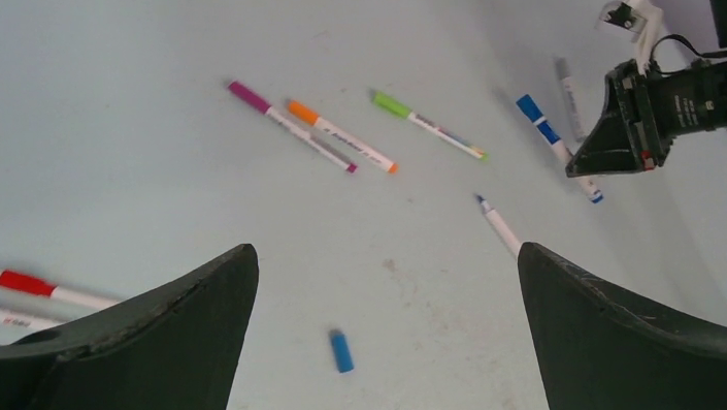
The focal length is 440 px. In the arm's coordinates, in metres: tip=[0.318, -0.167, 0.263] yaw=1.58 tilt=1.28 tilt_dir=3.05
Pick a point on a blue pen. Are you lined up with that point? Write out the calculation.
Blue pen: pixel (527, 104)
Spot straight below the gripper: (293, 327)
Error right in the picture: about 0.232 m
Error up in the picture: about 0.242 m
Picture right, in the arm's axes = (cos(yaw), sin(yaw)) = (cos(1.58), sin(1.58)) = (-0.009, 1.000)
Picture up, in the arm's axes = (-sin(yaw), cos(yaw)) = (-1.000, -0.009)
Move = error right * picture right + error up * picture up = 0.232 * (-0.009, 1.000) + 0.242 * (-1.000, -0.009) = (-0.244, 0.230) m
New position = tip + move = (0.318, -0.167) + (-0.244, 0.230) = (0.074, 0.063) m
Length of the move = sqrt((-0.244)^2 + 0.230^2) = 0.335 m
Lined up (within 0.02 m)? 0.335 >= 0.02, so no
